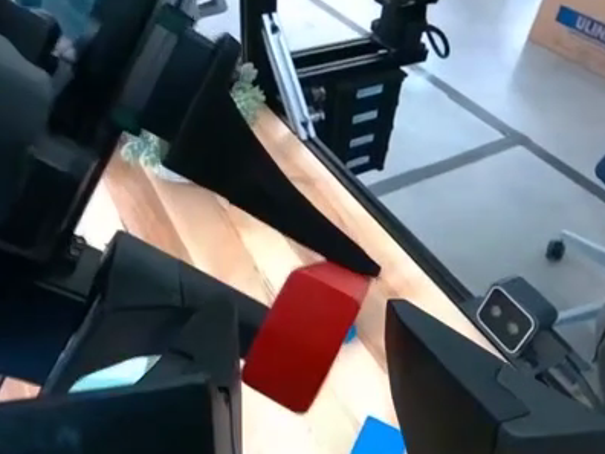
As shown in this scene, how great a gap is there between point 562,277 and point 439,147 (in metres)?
0.803

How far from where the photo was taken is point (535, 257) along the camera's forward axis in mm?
1700

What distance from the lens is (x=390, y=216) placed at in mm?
518

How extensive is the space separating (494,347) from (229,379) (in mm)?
385

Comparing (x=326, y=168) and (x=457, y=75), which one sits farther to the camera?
(x=457, y=75)

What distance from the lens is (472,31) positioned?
10.448ft

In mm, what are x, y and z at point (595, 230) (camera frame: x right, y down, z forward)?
(1087, 11, 1820)

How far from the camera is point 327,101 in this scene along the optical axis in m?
0.738

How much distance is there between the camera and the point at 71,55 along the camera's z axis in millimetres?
115

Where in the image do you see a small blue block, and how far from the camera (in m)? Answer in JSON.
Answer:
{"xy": [378, 451], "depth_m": 0.315}

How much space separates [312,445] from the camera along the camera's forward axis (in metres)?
0.340

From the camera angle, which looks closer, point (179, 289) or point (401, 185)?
point (179, 289)

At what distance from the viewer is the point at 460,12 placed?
11.138ft

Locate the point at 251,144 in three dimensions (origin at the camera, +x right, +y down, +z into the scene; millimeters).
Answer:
(-12, -19, 118)

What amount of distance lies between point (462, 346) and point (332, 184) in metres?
0.475

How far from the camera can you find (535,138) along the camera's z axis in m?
2.282

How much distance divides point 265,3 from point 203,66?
545 millimetres

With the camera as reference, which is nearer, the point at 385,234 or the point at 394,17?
the point at 385,234
